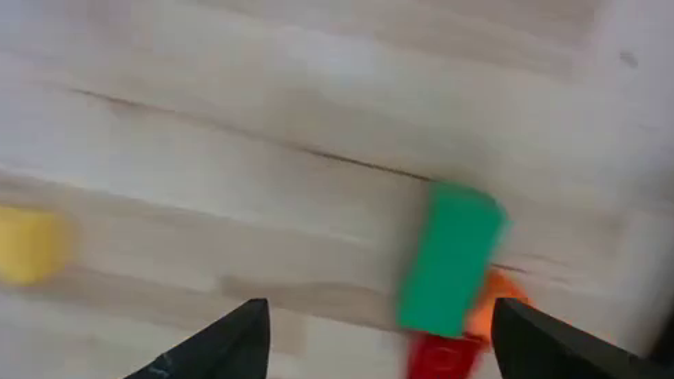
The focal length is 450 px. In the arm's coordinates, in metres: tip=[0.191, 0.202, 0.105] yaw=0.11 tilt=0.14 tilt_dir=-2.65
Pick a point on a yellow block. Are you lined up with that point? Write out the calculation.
Yellow block: at (0, 237)
Going straight down, the gripper lands at: (403, 191)
Offset right in the image ≈ -0.188 m
Offset up in the image ≈ -0.021 m
Image right, in the arm's axes = (cos(yaw), sin(yaw)) = (cos(0.11), sin(0.11)) = (0.994, 0.110)
Image up, in the arm's axes = (-sin(yaw), cos(yaw)) = (-0.110, 0.994)
Move = offset right × image right + offset up × image up = -0.188 × (0.994, 0.110) + (-0.021) × (-0.110, 0.994) = (-0.185, -0.042) m
Goal = tip + move = (0.191, 0.202) + (-0.185, -0.042) = (0.006, 0.160) m
Distance to move = √((-0.185)² + (-0.042)²) = 0.190 m
Lined up (within 0.02 m)? 0.190 ≥ 0.02, so no
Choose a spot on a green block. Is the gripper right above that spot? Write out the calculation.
Green block: at (451, 259)
Going straight down, the gripper lands at: (403, 191)
Offset right in the image ≈ 0.021 m
Offset up in the image ≈ -0.019 m
Image right, in the arm's axes = (cos(yaw), sin(yaw)) = (cos(0.11), sin(0.11)) = (0.994, 0.110)
Image up, in the arm's axes = (-sin(yaw), cos(yaw)) = (-0.110, 0.994)
Move = offset right × image right + offset up × image up = 0.021 × (0.994, 0.110) + (-0.019) × (-0.110, 0.994) = (0.023, -0.017) m
Goal = tip + move = (0.191, 0.202) + (0.023, -0.017) = (0.214, 0.185) m
Distance to move = √(0.023² + (-0.017)²) = 0.029 m
Lined up (within 0.02 m)? 0.029 ≥ 0.02, so no
